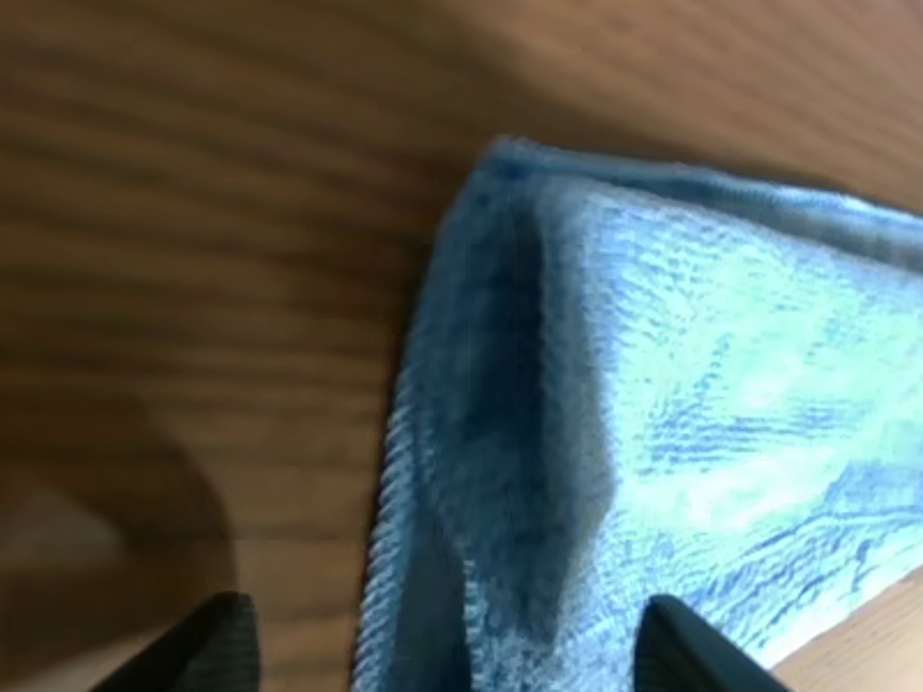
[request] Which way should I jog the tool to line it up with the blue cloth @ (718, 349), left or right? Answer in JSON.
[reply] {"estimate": "right"}
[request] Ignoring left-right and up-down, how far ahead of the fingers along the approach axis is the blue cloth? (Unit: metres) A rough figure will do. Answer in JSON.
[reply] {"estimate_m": 0.05}
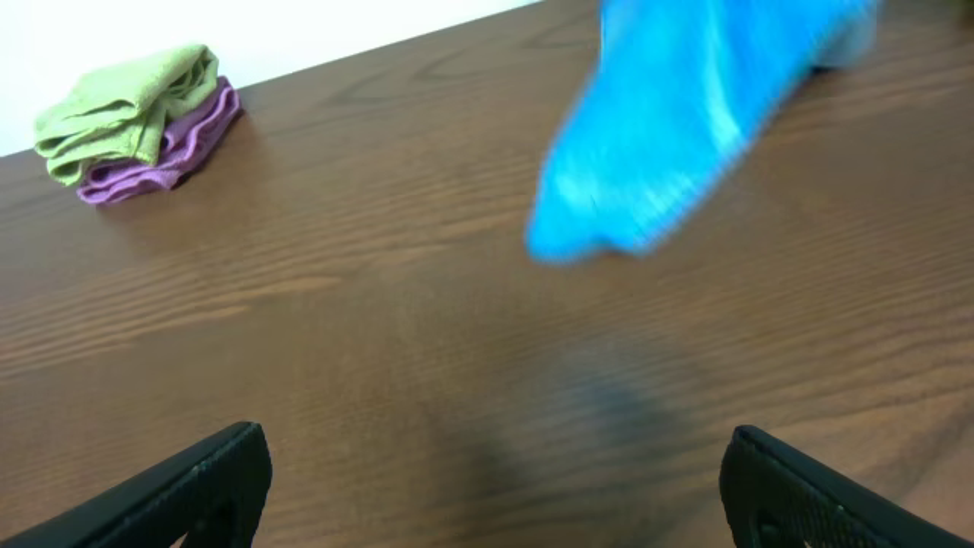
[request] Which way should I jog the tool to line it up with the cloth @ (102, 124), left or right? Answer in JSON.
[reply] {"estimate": "left"}
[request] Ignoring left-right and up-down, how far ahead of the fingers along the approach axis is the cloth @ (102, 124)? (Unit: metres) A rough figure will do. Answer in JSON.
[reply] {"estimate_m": 0.31}
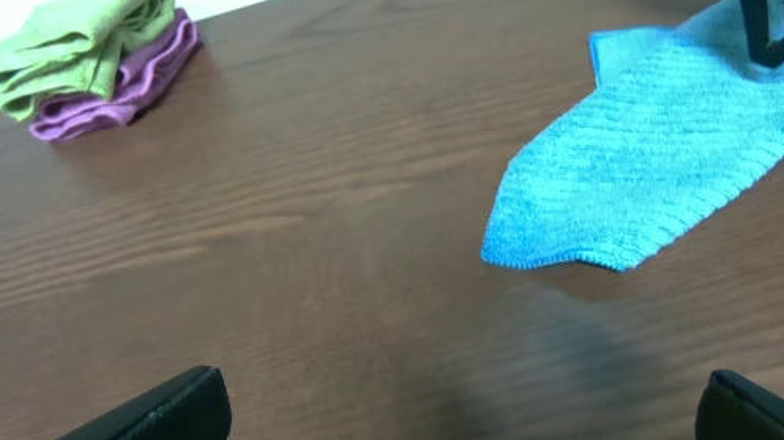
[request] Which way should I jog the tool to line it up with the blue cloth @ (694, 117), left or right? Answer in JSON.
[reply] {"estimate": "right"}
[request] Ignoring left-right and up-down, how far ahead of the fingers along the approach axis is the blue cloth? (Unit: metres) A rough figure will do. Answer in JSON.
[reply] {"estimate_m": 0.23}
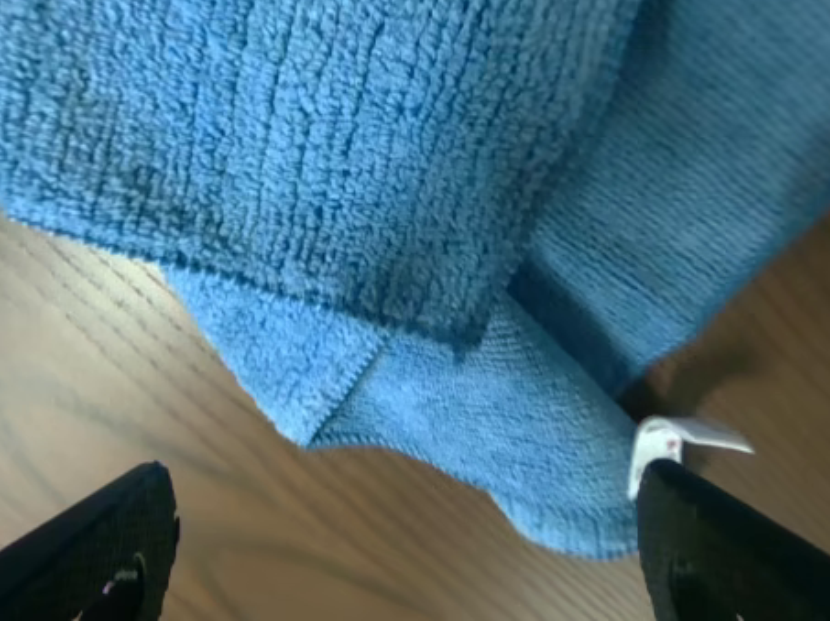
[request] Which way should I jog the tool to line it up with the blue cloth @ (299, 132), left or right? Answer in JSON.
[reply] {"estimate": "left"}
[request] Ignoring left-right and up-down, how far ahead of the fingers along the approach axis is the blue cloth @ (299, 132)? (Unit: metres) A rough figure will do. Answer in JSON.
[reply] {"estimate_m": 0.03}
